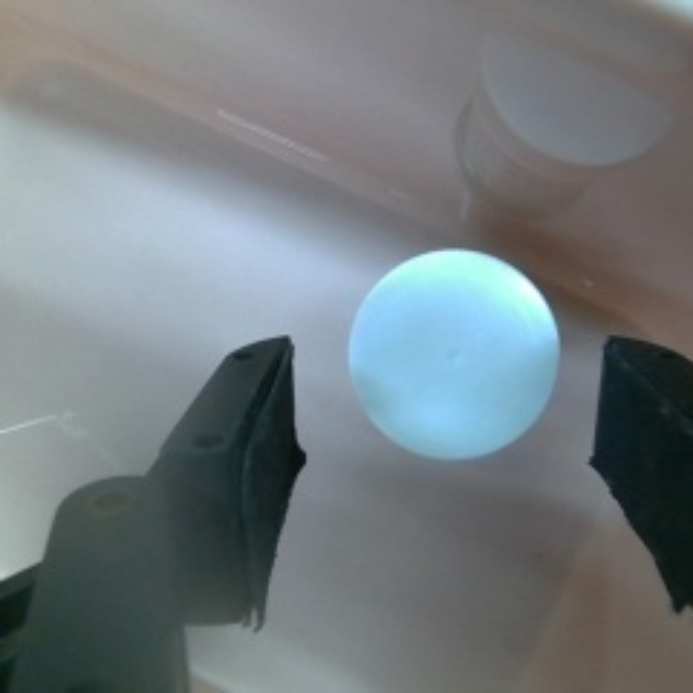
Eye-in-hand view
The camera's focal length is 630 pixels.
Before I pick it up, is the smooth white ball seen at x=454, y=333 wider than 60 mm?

Nope.

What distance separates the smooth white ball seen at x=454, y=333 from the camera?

121 mm.

